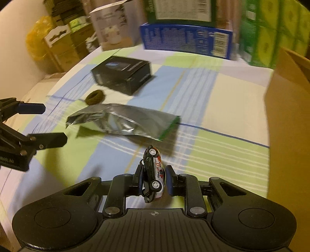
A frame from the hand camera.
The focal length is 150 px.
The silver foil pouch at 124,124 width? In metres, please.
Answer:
A grasp on the silver foil pouch at 124,124 requires a jaw opening of about 0.045 m.
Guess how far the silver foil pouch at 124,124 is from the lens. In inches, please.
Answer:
Along the camera's viewing axis, the silver foil pouch at 124,124 is 7.8 in out.
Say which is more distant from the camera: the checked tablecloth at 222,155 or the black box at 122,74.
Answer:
Measured from the camera, the farther of the checked tablecloth at 222,155 and the black box at 122,74 is the black box.
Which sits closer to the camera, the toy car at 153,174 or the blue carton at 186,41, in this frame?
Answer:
Between the toy car at 153,174 and the blue carton at 186,41, the lens is nearest to the toy car.
